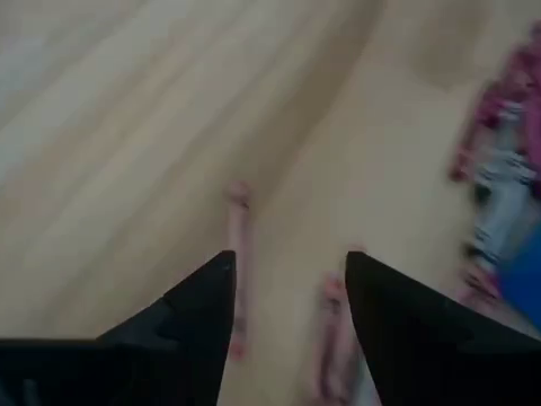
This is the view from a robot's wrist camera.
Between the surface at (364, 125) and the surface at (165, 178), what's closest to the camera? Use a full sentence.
Out of the surface at (364, 125) and the surface at (165, 178), closest to the camera is the surface at (165, 178).
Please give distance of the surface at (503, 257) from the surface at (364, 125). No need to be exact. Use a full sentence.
The direct distance between the surface at (503, 257) and the surface at (364, 125) works out to 4 inches.
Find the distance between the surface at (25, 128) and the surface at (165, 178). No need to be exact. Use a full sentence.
The actual distance between the surface at (25, 128) and the surface at (165, 178) is close to 3 inches.
